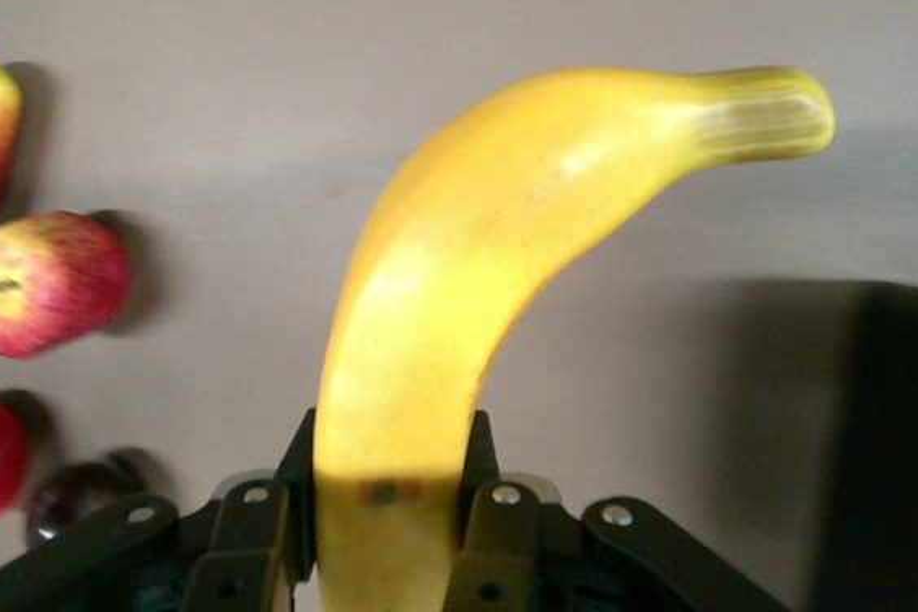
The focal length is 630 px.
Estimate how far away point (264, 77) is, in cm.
33.2
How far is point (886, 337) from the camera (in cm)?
29.0
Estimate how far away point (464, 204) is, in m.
0.11
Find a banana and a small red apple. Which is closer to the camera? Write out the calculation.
Banana: at (533, 176), depth ≈ 11.2 cm
Small red apple: at (41, 282), depth ≈ 29.4 cm
Depths: 11.2 < 29.4
Answer: banana
